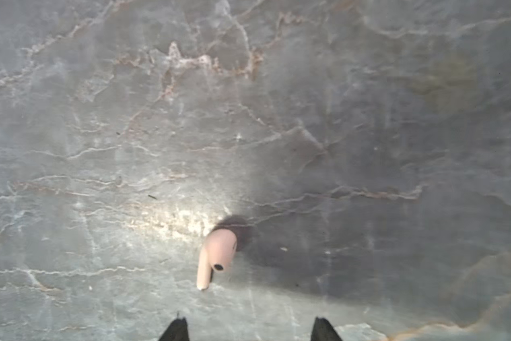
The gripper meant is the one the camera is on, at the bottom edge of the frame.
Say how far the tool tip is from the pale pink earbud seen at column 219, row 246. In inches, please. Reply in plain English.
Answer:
The distance from the fingertips to the pale pink earbud seen at column 219, row 246 is 1.3 in.
